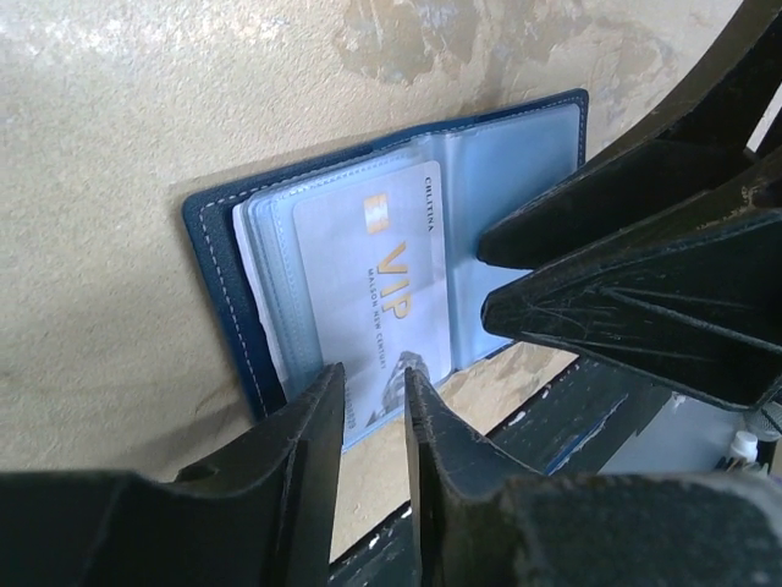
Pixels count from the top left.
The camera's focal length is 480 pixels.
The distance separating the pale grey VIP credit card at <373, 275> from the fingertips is 0.031 metres.
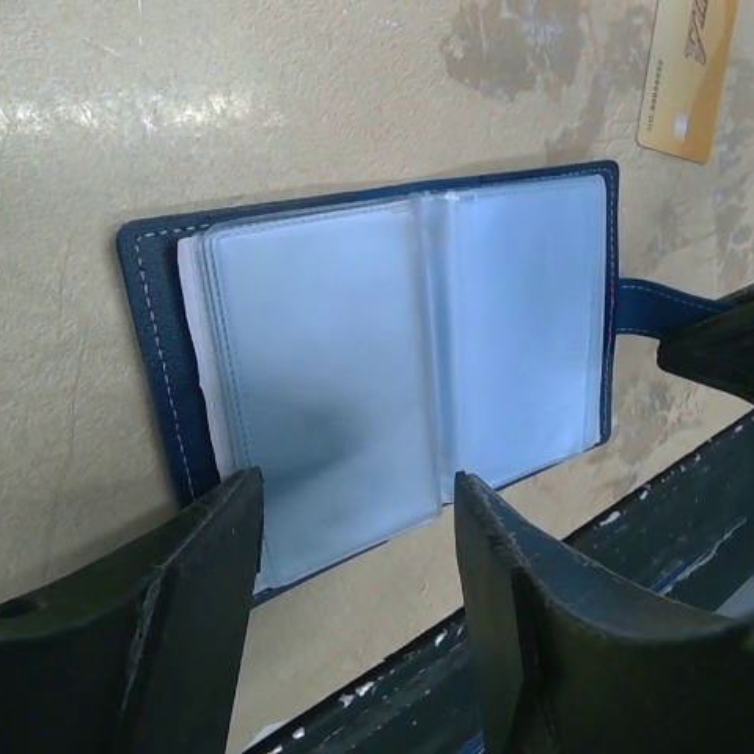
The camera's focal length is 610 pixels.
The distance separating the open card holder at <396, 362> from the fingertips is 0.037 metres.
